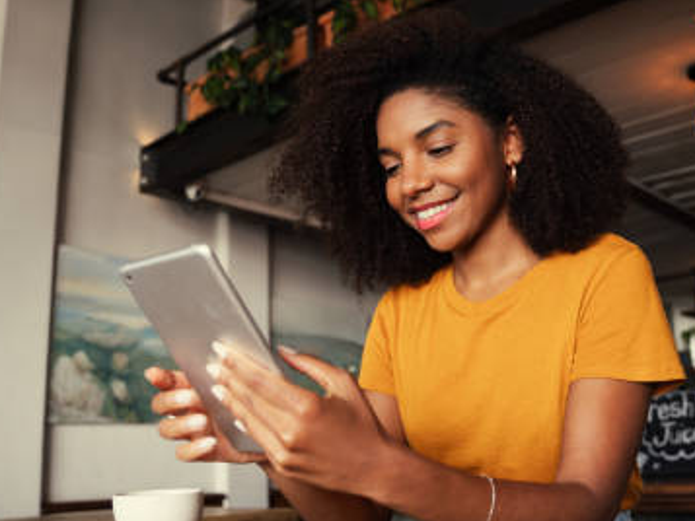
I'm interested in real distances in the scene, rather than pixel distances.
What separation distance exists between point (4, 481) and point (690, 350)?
4.20m

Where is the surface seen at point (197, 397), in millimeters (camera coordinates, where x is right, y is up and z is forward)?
(-219, -204, 1113)

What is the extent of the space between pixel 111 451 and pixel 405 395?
3.75m

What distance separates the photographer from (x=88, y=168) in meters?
4.99

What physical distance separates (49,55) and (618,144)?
4033 mm

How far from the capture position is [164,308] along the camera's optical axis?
995 millimetres

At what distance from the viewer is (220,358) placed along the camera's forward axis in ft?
2.76

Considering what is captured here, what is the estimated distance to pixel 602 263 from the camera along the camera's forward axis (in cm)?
126

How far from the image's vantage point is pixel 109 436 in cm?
475

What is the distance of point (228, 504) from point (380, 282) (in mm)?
3886

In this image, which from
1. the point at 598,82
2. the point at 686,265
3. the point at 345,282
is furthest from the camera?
the point at 686,265

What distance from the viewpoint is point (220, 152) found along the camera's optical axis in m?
4.40

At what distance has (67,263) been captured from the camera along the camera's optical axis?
185 inches

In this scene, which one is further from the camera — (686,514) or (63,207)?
(63,207)

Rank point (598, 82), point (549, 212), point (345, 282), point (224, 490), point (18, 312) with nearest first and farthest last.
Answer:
point (549, 212) → point (345, 282) → point (598, 82) → point (18, 312) → point (224, 490)

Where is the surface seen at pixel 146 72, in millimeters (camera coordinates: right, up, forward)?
(-1413, 1337, 5487)

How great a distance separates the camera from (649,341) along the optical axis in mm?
1121

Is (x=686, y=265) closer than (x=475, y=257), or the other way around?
(x=475, y=257)

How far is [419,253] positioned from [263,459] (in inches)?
28.8

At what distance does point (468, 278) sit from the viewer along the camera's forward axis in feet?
4.95

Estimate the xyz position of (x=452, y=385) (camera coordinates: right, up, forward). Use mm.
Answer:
(200, -238, 1371)

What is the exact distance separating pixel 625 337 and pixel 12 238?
3977mm

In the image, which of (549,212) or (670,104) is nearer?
(549,212)
